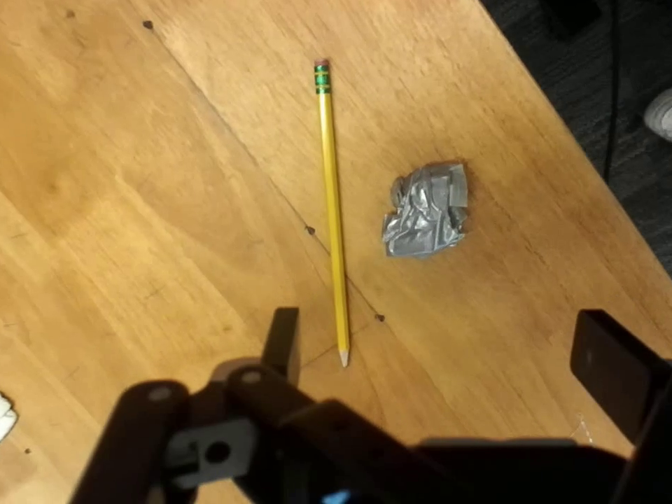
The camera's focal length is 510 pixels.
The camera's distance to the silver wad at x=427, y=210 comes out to 26.8 cm.
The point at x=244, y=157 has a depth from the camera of 30.1 cm.
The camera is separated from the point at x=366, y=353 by 32.6 cm.
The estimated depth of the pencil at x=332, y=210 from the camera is 29.5 cm.
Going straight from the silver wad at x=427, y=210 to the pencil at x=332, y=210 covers 5.7 cm.
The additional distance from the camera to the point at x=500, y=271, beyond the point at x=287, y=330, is 15.1 cm.
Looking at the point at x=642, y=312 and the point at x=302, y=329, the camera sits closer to the point at x=642, y=312.
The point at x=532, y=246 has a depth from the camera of 28.4 cm.
